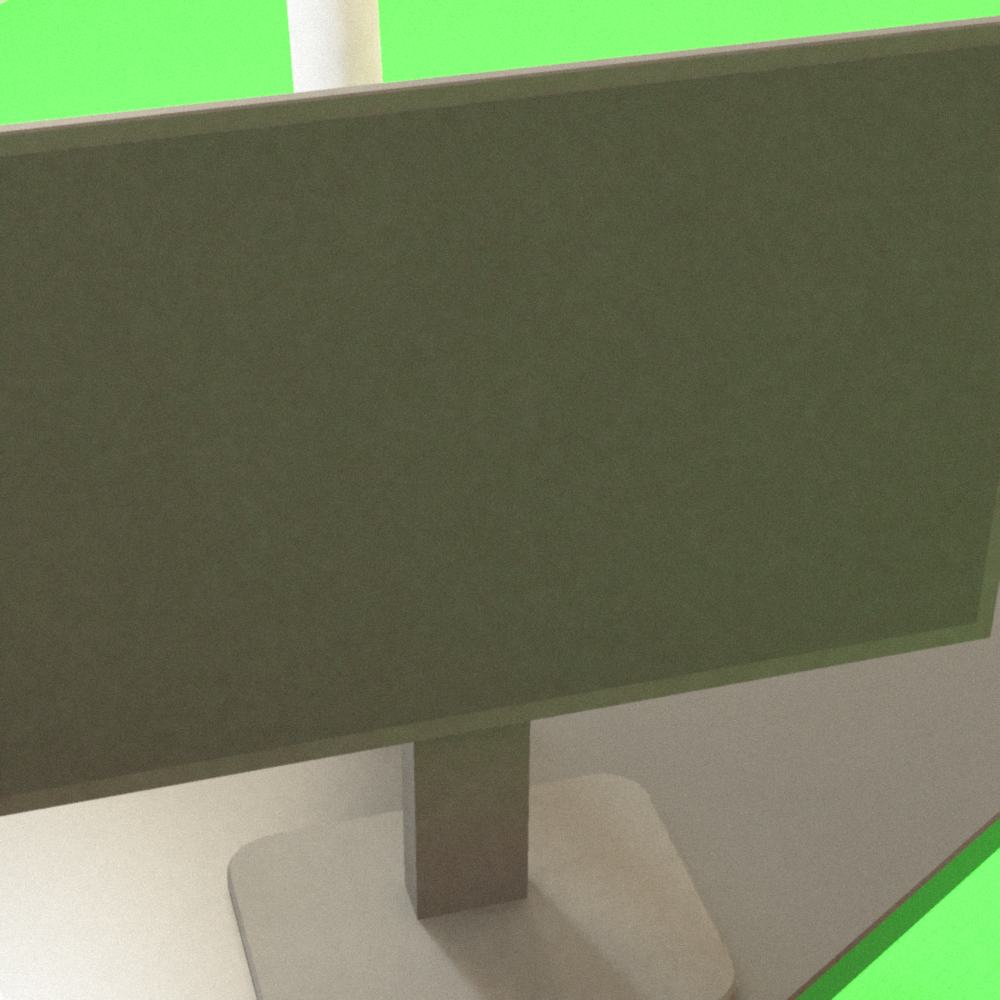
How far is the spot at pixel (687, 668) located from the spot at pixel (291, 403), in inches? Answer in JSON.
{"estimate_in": 9.6}
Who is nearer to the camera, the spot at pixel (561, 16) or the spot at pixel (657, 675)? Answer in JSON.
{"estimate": "spot at pixel (657, 675)"}
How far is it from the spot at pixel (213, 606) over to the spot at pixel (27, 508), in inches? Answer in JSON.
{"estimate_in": 3.6}
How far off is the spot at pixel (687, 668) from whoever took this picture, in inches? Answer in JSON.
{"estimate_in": 39.6}
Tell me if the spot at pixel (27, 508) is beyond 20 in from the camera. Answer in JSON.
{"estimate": true}
